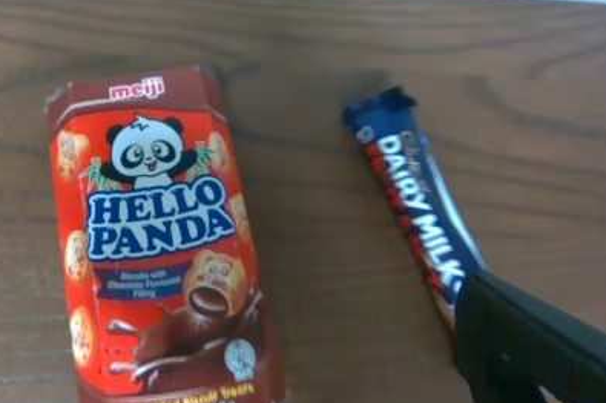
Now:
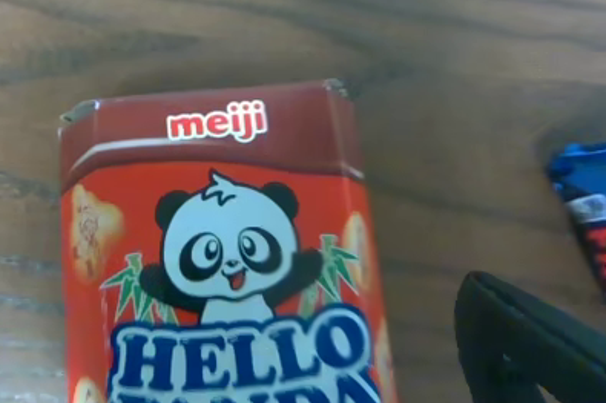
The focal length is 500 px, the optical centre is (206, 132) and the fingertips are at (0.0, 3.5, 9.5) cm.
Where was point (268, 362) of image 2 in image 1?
[171, 205]
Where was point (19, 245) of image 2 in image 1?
[21, 184]
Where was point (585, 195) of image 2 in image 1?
[361, 128]
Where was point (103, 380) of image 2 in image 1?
[83, 223]
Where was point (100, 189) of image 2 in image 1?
[75, 128]
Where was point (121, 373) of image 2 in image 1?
[93, 217]
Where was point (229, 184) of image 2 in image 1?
[145, 119]
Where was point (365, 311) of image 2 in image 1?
[222, 178]
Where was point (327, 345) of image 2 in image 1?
[202, 194]
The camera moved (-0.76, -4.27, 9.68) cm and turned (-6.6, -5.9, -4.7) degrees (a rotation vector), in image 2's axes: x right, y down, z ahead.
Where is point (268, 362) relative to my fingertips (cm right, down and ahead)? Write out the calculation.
Same point in image 1: (171, 205)
Lens distortion: small
Corrected for the turn = (171, 205) rotated by (6.6, 5.9, 4.7) degrees = (219, 146)
Disparity in y = 146 - 362 = -216 px
Pixels from centre = 146 - 132 = 14 px
Depth = (focal length · move down - pixels from centre · move ahead) / disparity = (500 · (-4.27) - 14 · 9.68) / (-216) = (-2135 - 135.52) / (-216) = -2270.52 / (-216) = 10.5 cm
Right of the camera = (x - centre x) · depth / focal length = (268 - 206) · 10.5 / 500 = 1.3 cm
Down from the camera = (y - centre y) · depth / focal length = (362 - 132) · 10.5 / 500 = 4.8 cm
Offset = (right, down, depth) - fingertips = (1.3, 4.8, 10.5) - (0.0, 3.5, 9.5) = (1.3, 1.3, 1.0) cm
Is that point where the fingertips would close? maybe
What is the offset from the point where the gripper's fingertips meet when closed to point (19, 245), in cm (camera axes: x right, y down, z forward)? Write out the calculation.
Same point in image 1: (21, 184)
Lens distortion: small
Corrected for the turn = (21, 184) rotated by (6.6, 5.9, 4.7) degrees = (77, 113)
Disparity in y = 113 - 245 = -132 px
Pixels from centre = 113 - 132 = -19 px
Depth = (focal length · move down - pixels from centre · move ahead) / disparity = (500 · (-4.27) - (-19) · 9.68) / (-132) = (-2135 - (-183.92)) / (-132) = -1951.08 / (-132) = 14.8 cm
Right of the camera = (x - centre x) · depth / focal length = (19 - 206) · 14.8 / 500 = -5.5 cm
Down from the camera = (y - centre y) · depth / focal length = (245 - 132) · 14.8 / 500 = 3.3 cm
Offset = (right, down, depth) - fingertips = (-5.5, 3.3, 14.8) - (0.0, 3.5, 9.5) = (-5.5, -0.2, 5.3) cm
Is that point where the fingertips would close? no
